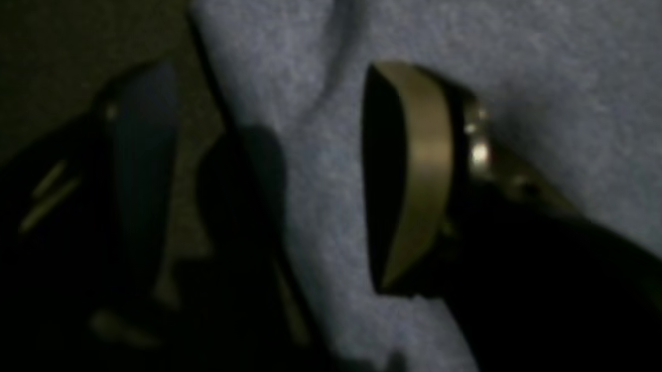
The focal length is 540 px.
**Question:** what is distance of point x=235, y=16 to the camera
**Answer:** I'd say 20.5 centimetres.

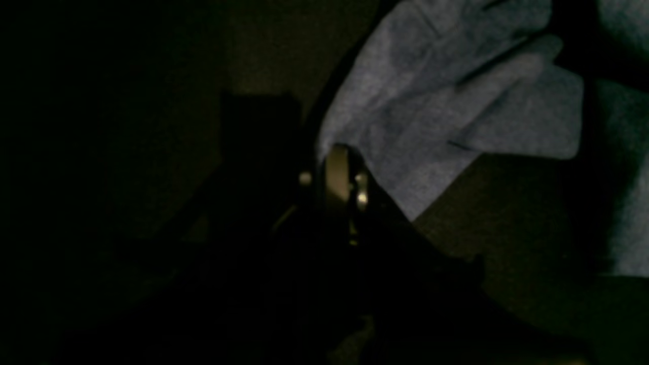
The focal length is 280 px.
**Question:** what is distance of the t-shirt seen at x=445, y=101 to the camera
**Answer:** I'd say 11.4 centimetres.

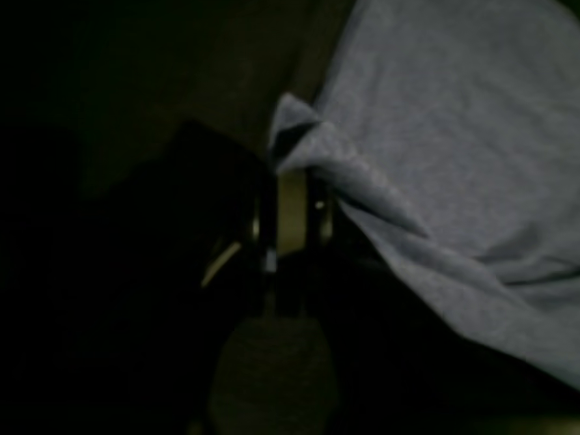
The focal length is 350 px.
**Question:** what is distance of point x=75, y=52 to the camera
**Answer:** I'd say 19.2 centimetres.

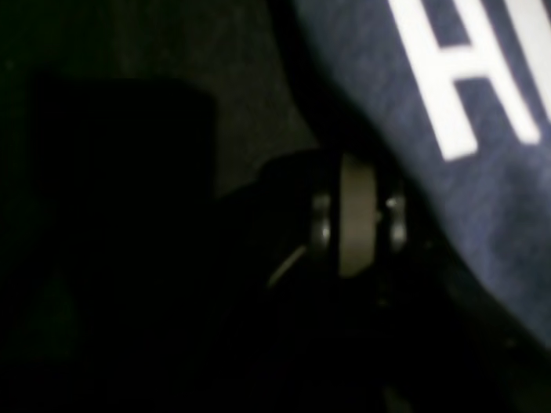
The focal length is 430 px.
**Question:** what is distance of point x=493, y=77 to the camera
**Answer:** I'd say 10.8 centimetres.

